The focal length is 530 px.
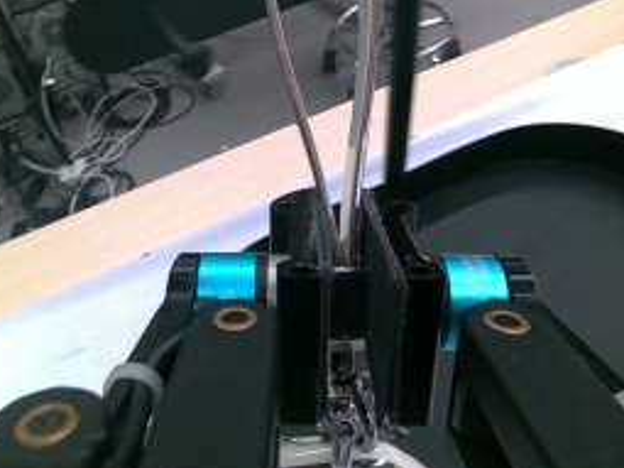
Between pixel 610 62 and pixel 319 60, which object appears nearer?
pixel 610 62

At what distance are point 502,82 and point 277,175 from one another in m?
0.207

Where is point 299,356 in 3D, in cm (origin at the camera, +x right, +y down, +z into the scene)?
(-0.2, 1.9, 8.2)

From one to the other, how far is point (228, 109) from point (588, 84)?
1254 mm

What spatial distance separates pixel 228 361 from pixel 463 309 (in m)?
0.037

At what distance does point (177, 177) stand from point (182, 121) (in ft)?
3.908

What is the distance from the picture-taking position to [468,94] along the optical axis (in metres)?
0.434

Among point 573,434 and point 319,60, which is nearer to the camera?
point 573,434

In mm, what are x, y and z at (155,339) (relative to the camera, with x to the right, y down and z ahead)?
(-22, 15, 74)

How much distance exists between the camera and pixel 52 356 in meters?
0.290

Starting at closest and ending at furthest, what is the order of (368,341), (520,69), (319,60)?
(368,341), (520,69), (319,60)

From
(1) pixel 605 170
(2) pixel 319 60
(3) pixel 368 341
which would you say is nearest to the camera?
(3) pixel 368 341

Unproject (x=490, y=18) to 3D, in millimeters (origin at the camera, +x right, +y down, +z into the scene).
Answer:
(543, -658, 1615)

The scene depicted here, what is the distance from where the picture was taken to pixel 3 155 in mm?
1337

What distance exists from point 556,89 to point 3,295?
416mm

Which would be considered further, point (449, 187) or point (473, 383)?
point (449, 187)

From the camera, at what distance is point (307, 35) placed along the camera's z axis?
1.694 meters

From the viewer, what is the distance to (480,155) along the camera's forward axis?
332 mm

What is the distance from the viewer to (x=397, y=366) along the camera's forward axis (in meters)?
0.084

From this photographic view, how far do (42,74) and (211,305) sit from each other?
158.4cm

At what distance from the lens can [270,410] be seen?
0.055 metres

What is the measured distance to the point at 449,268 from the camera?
84mm

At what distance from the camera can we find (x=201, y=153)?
4.666 feet
